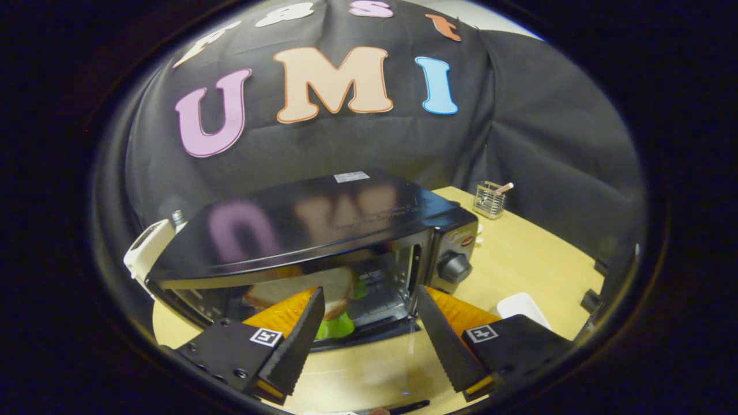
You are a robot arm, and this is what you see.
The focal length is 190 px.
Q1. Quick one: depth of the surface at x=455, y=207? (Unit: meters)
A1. 0.173 m

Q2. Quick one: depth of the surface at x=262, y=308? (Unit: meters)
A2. 0.152 m

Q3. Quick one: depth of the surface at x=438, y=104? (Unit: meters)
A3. 0.546 m

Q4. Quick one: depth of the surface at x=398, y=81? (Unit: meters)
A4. 0.468 m

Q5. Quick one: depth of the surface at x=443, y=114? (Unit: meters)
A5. 0.573 m

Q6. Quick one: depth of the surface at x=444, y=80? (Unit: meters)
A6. 0.500 m

